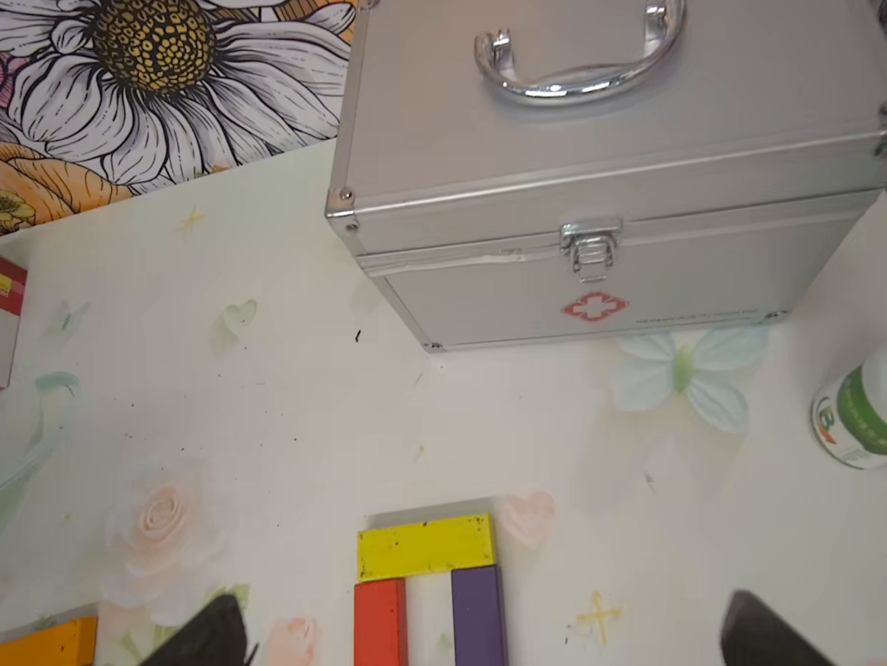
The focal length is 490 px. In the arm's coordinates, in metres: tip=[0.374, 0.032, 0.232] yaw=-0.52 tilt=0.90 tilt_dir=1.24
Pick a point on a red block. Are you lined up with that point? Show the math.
Red block: at (379, 639)
Where the gripper would land if lowered vertically: (570, 571)
Offset right in the image: about -0.116 m
Offset up in the image: about -0.037 m
Image right, in the arm's axes = (cos(yaw), sin(yaw)) = (cos(-0.52), sin(-0.52)) = (0.868, -0.497)
Image up, in the arm's axes = (-sin(yaw), cos(yaw)) = (0.497, 0.868)
Move = offset right * image right + offset up * image up = -0.116 * (0.868, -0.497) + (-0.037) * (0.497, 0.868) = (-0.119, 0.026) m
Goal = tip + move = (0.374, 0.032) + (-0.119, 0.026) = (0.255, 0.058) m
Distance to move = sqrt((-0.119)^2 + 0.026^2) = 0.122 m
Lined up (within 0.02 m)? 0.122 >= 0.02, so no
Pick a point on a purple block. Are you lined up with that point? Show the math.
Purple block: at (479, 631)
Where the gripper would land if lowered vertically: (570, 571)
Offset right in the image: about -0.054 m
Offset up in the image: about -0.031 m
Image right, in the arm's axes = (cos(yaw), sin(yaw)) = (cos(-0.52), sin(-0.52)) = (0.868, -0.497)
Image up, in the arm's axes = (-sin(yaw), cos(yaw)) = (0.497, 0.868)
Move = offset right * image right + offset up * image up = -0.054 * (0.868, -0.497) + (-0.031) * (0.497, 0.868) = (-0.062, 0.000) m
Goal = tip + move = (0.374, 0.032) + (-0.062, 0.000) = (0.312, 0.032) m
Distance to move = sqrt((-0.062)^2 + 0.000^2) = 0.062 m
Lined up (within 0.02 m)? 0.062 >= 0.02, so no
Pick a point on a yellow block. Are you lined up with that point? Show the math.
Yellow block: at (423, 545)
Where the gripper would land if lowered vertically: (570, 571)
Offset right in the image: about -0.092 m
Offset up in the image: about 0.013 m
Image right, in the arm's axes = (cos(yaw), sin(yaw)) = (cos(-0.52), sin(-0.52)) = (0.868, -0.497)
Image up, in the arm's axes = (-sin(yaw), cos(yaw)) = (0.497, 0.868)
Move = offset right * image right + offset up * image up = -0.092 * (0.868, -0.497) + 0.013 * (0.497, 0.868) = (-0.073, 0.057) m
Goal = tip + move = (0.374, 0.032) + (-0.073, 0.057) = (0.301, 0.089) m
Distance to move = sqrt((-0.073)^2 + 0.057^2) = 0.093 m
Lined up (within 0.02 m)? 0.093 >= 0.02, so no
